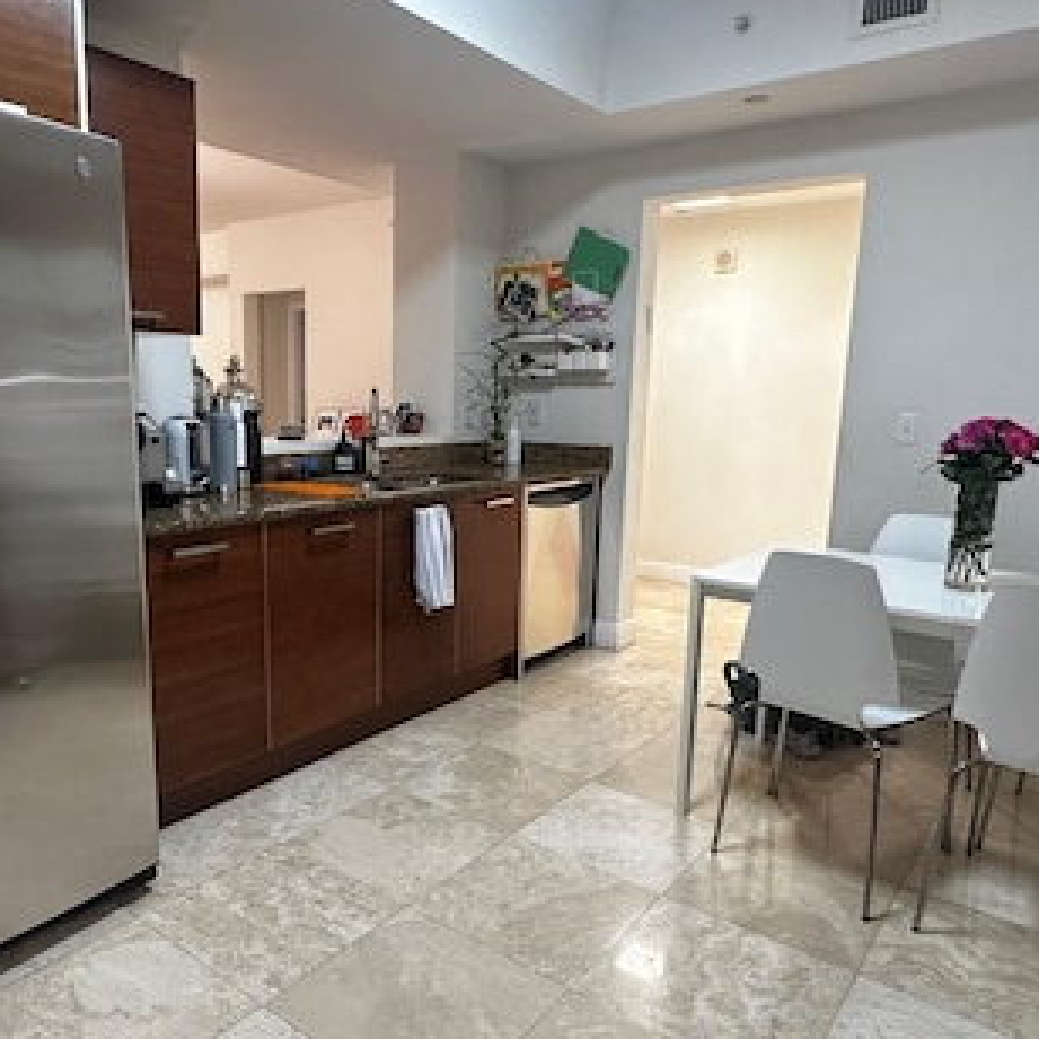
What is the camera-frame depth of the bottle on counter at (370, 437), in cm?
363.0
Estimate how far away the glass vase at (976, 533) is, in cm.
220.8
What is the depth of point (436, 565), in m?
2.93
